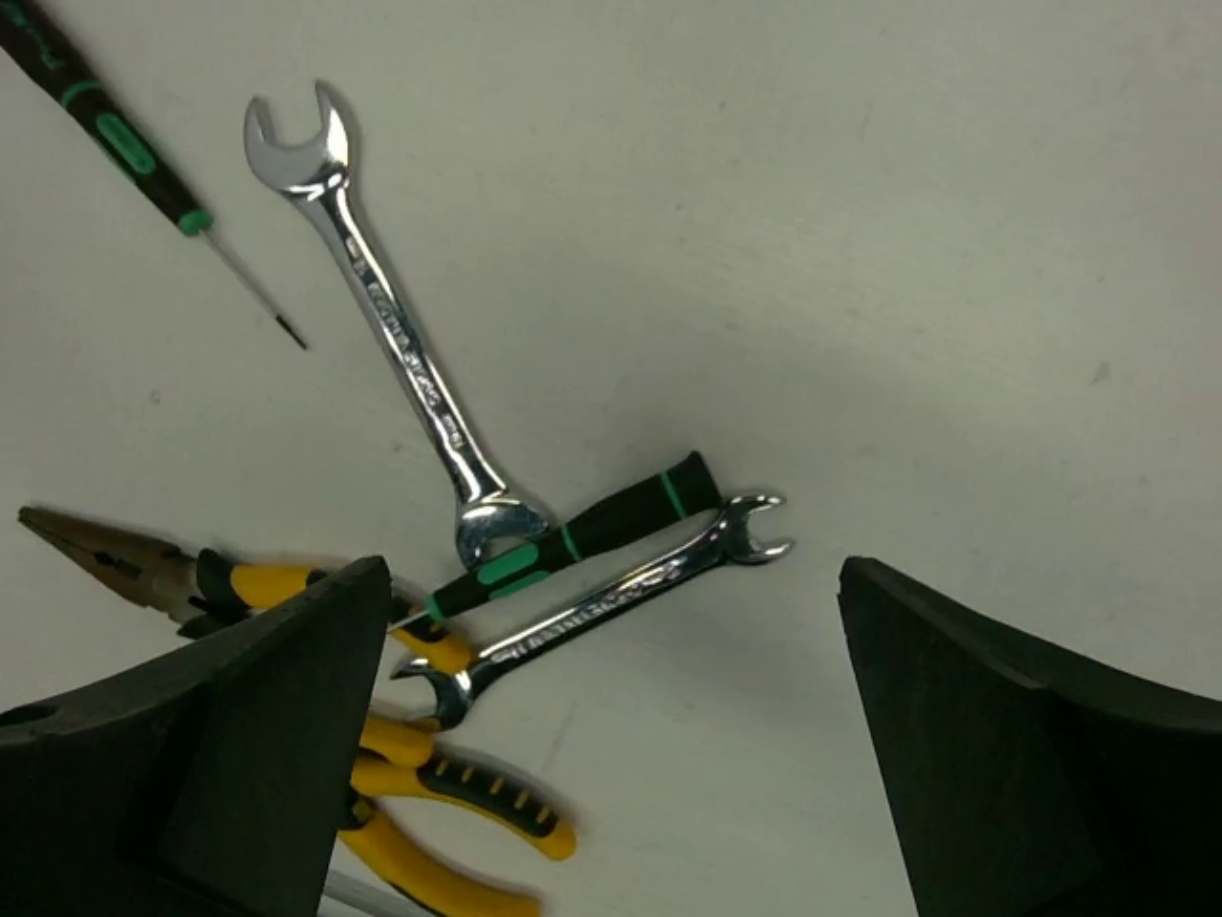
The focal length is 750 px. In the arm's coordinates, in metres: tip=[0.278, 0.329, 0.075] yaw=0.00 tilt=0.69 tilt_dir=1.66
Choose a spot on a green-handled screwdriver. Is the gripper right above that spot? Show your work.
Green-handled screwdriver: pixel (573, 533)
Spot straight below the gripper: (631, 502)
Gap right in the picture ≈ -0.017 m
Gap up in the picture ≈ -0.009 m
Picture right, in the arm's axes = (cos(yaw), sin(yaw)) = (cos(0.00), sin(0.00)) = (1.000, 0.000)
Picture up, in the arm's axes = (-sin(yaw), cos(yaw)) = (0.000, 1.000)
Move = gap right · picture right + gap up · picture up = -0.017 · (1.000, 0.000) + (-0.009) · (0.000, 1.000) = (-0.017, -0.009) m
Goal = tip + move = (0.278, 0.329) + (-0.017, -0.009) = (0.261, 0.320) m
Length of the move = √((-0.017)² + (-0.009)²) = 0.019 m
Lined up (within 0.02 m)? 0.019 < 0.02, so yes
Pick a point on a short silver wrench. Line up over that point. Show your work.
Short silver wrench: pixel (596, 600)
Spot straight below the gripper: (631, 502)
Gap right in the picture ≈ -0.011 m
Gap up in the picture ≈ -0.034 m
Picture right, in the arm's axes = (cos(yaw), sin(yaw)) = (cos(0.00), sin(0.00)) = (1.000, 0.000)
Picture up, in the arm's axes = (-sin(yaw), cos(yaw)) = (0.000, 1.000)
Move = gap right · picture right + gap up · picture up = -0.011 · (1.000, 0.000) + (-0.034) · (0.000, 1.000) = (-0.011, -0.034) m
Goal = tip + move = (0.278, 0.329) + (-0.011, -0.034) = (0.267, 0.295) m
Length of the move = √((-0.011)² + (-0.034)²) = 0.036 m
Lined up before the move (within 0.02 m)? 0.036 ≥ 0.02, so no
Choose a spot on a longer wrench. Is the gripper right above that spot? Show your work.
Longer wrench: pixel (392, 329)
Spot straight below the gripper: (631, 502)
Gap right in the picture ≈ -0.073 m
Gap up in the picture ≈ 0.052 m
Picture right, in the arm's axes = (cos(yaw), sin(yaw)) = (cos(0.00), sin(0.00)) = (1.000, 0.000)
Picture up, in the arm's axes = (-sin(yaw), cos(yaw)) = (0.000, 1.000)
Move = gap right · picture right + gap up · picture up = -0.073 · (1.000, 0.000) + 0.052 · (0.000, 1.000) = (-0.073, 0.052) m
Goal = tip + move = (0.278, 0.329) + (-0.073, 0.052) = (0.205, 0.381) m
Length of the move = √((-0.073)² + 0.052²) = 0.090 m
Lined up (within 0.02 m)? 0.090 ≥ 0.02, so no
